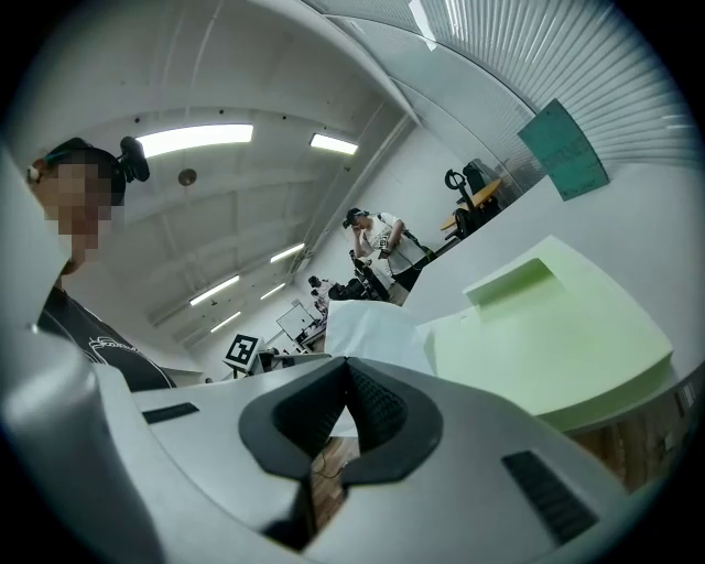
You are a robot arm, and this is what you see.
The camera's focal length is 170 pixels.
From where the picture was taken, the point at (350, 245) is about 218.4 in away.
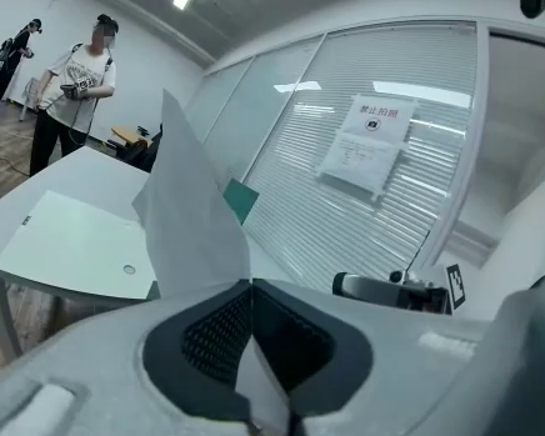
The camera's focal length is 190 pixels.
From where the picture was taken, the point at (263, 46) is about 71.7 in away.
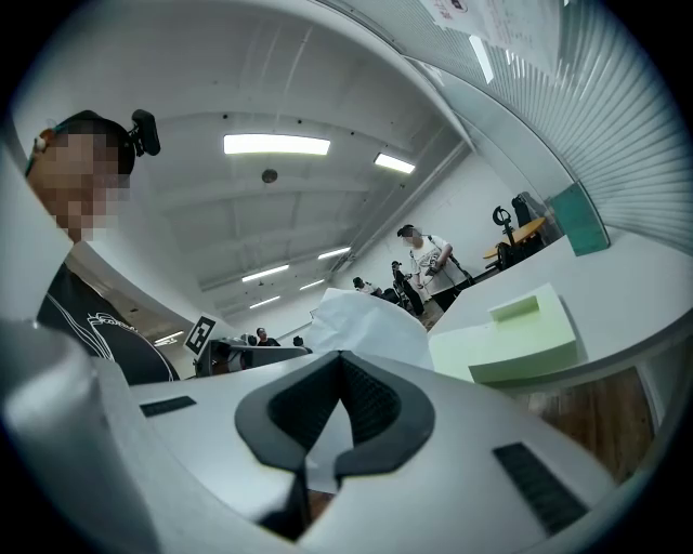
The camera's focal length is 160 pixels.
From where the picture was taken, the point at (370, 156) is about 133.0 in away.
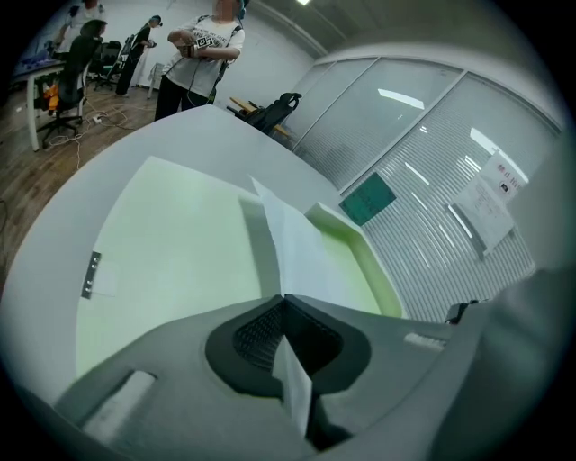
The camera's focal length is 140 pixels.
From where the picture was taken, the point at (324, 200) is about 22.7 in away.
